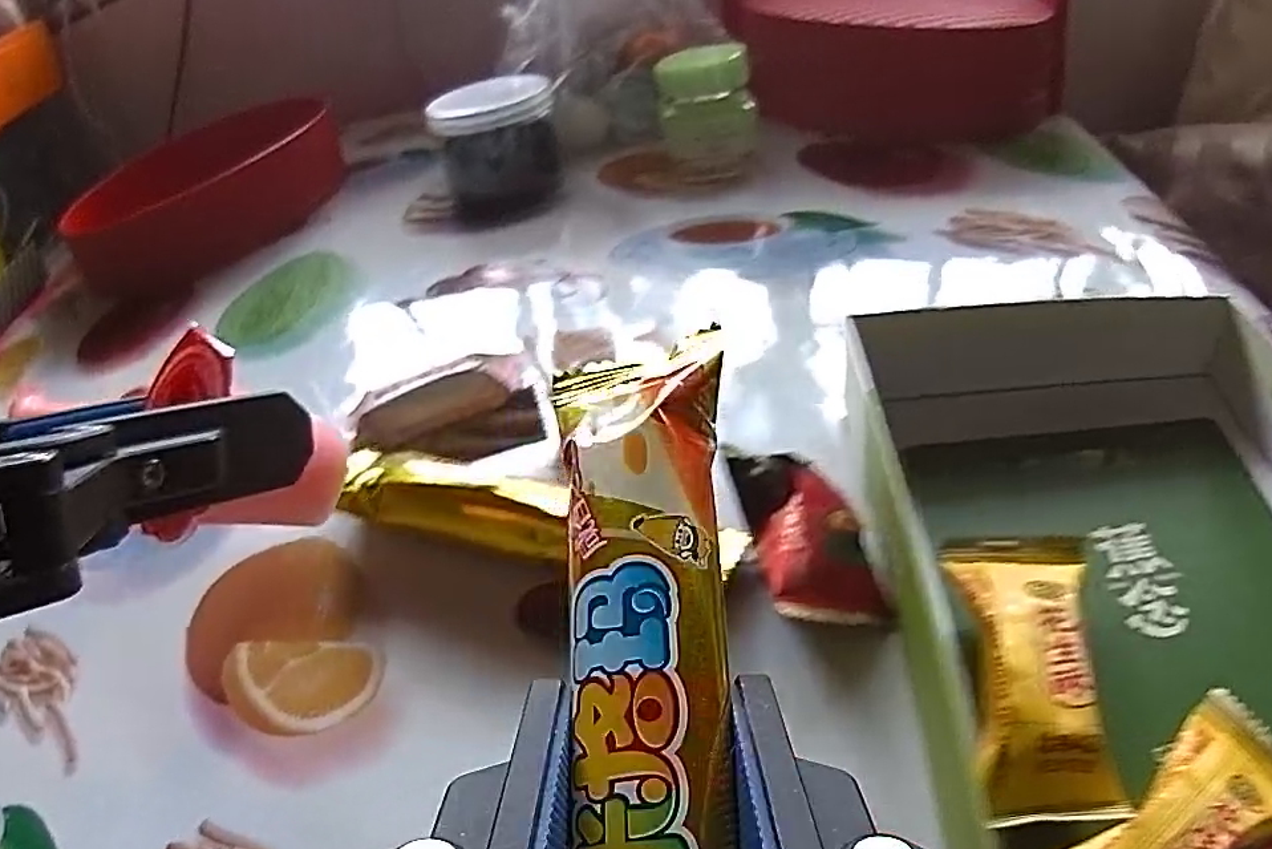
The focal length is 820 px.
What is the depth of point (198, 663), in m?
0.225
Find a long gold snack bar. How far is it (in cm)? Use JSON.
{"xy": [644, 688], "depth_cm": 10.7}
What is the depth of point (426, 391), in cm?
27.8
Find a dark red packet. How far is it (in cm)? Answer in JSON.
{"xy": [809, 548], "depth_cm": 19.9}
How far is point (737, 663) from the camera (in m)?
0.203
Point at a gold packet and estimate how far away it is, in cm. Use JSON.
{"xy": [446, 501], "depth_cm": 22.7}
